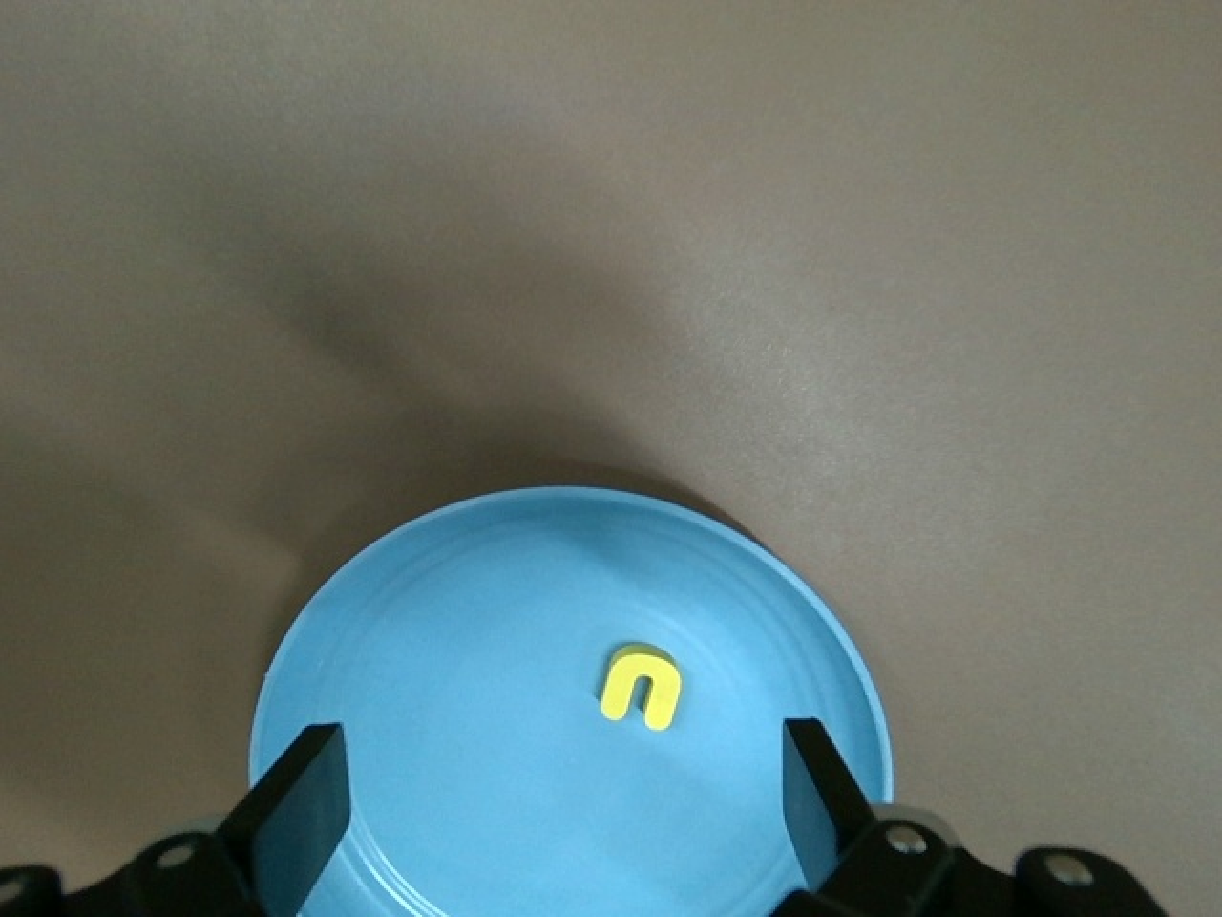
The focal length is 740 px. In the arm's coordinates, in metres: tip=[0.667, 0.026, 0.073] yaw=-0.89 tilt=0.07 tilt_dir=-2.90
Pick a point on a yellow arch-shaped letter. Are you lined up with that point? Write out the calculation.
Yellow arch-shaped letter: pixel (638, 660)
Going straight down, the gripper lands at: (585, 611)
Error right in the picture ~ 0.016 m
Error up in the picture ~ -0.015 m
Picture right, in the arm's axes = (cos(yaw), sin(yaw)) = (cos(-0.89), sin(-0.89)) = (0.629, -0.777)
Picture up, in the arm's axes = (-sin(yaw), cos(yaw)) = (0.777, 0.629)
Move = error right * picture right + error up * picture up = 0.016 * (0.629, -0.777) + (-0.015) * (0.777, 0.629) = (-0.002, -0.022) m
New position = tip + move = (0.667, 0.026) + (-0.002, -0.022) = (0.665, 0.004) m
Length of the move = sqrt((-0.002)**2 + (-0.022)**2) = 0.022 m
Lined up (within 0.02 m)? 0.022 >= 0.02, so no
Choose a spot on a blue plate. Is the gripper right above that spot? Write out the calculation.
Blue plate: pixel (461, 644)
Going straight down, the gripper lands at: (585, 611)
Error right in the picture ~ -0.040 m
Error up in the picture ~ -0.011 m
Picture right, in the arm's axes = (cos(yaw), sin(yaw)) = (cos(-0.89), sin(-0.89)) = (0.629, -0.777)
Picture up, in the arm's axes = (-sin(yaw), cos(yaw)) = (0.777, 0.629)
Move = error right * picture right + error up * picture up = -0.040 * (0.629, -0.777) + (-0.011) * (0.777, 0.629) = (-0.034, 0.024) m
New position = tip + move = (0.667, 0.026) + (-0.034, 0.024) = (0.633, 0.050) m
Length of the move = sqrt((-0.034)**2 + 0.024**2) = 0.042 m
Lined up (within 0.02 m)? 0.042 >= 0.02, so no
